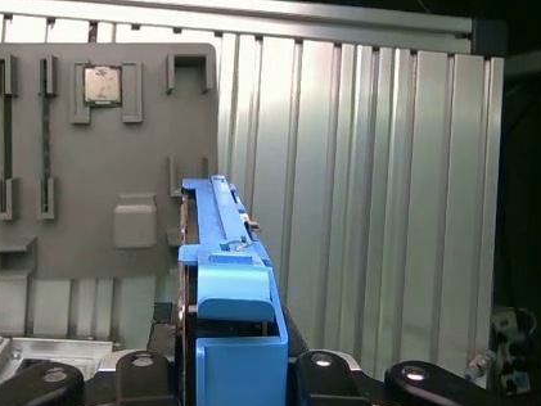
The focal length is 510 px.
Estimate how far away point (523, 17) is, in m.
1.449
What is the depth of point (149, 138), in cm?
47.6
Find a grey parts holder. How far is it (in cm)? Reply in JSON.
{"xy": [102, 127], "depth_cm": 47.2}
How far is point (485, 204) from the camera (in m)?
0.517
